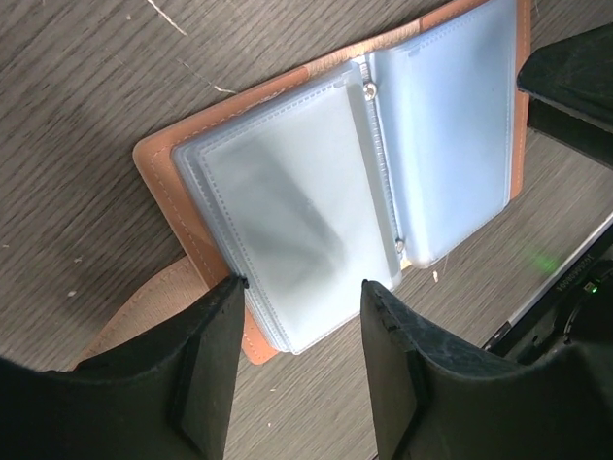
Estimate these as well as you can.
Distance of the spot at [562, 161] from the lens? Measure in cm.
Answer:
around 22.7 centimeters
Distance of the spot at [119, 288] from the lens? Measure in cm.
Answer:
around 13.4 centimeters
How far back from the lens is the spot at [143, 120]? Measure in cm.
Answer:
around 11.5 centimeters
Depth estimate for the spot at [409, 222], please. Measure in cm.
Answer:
around 17.2 centimeters
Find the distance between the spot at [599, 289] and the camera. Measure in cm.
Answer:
around 27.8 centimeters
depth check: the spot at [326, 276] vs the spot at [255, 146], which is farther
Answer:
the spot at [326, 276]
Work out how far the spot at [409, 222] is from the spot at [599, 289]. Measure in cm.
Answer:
around 19.2 centimeters
